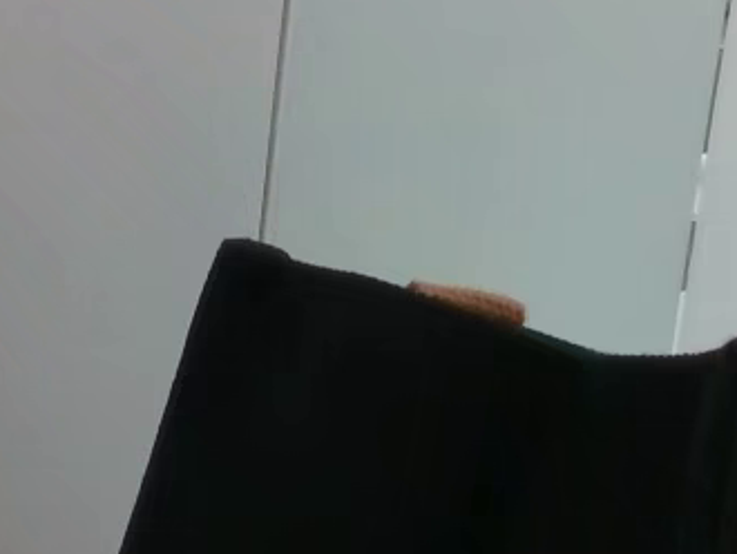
- Give me the depth of the pale panelled wall located at [508, 48]. Roughly is fine.
- Approx. 27 inches
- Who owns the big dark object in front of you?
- Can't tell from the photo
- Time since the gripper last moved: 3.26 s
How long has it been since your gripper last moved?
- 3.26 s
- What is the direct line distance between pixel [79, 137] and the pale panelled wall located at [508, 48]? Roughly is fine.
- Approx. 11 inches
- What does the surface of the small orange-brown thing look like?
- Bumpy and textured
- In this photo, does pixel [99, 258] lie less than 10 inches from the point the shot was taken from? Yes or no?
- No
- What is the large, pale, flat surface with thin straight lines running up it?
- Looks like a panelled wall or ceiling
